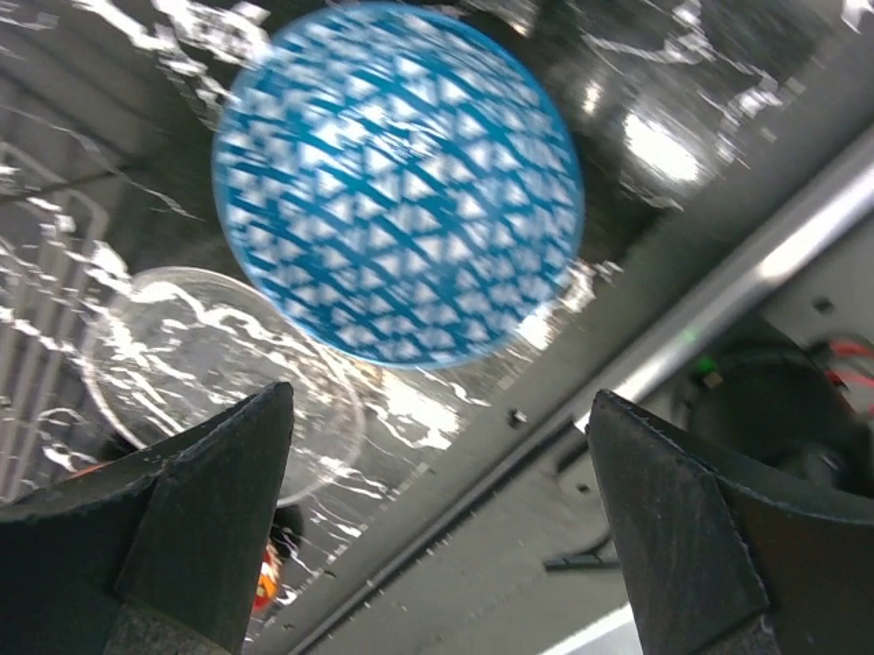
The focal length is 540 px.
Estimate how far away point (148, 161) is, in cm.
24.0
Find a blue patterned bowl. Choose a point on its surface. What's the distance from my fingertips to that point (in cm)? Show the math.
Where the fingertips would meet: at (436, 403), depth ≈ 14.9 cm
Blue patterned bowl: at (399, 184), depth ≈ 21.6 cm
Forward = object depth - fingertip depth = 21.6 - 14.9 = 6.7 cm
Right of the fingertips ≈ -1.6 cm
Down from the fingertips ≈ -7.9 cm
Distance = √(forward² + right² + down²) = √(6.7² + (-1.6)² + (-7.9)²) = 10.5 cm
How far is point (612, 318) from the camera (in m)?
0.25
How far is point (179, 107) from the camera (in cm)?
22.5
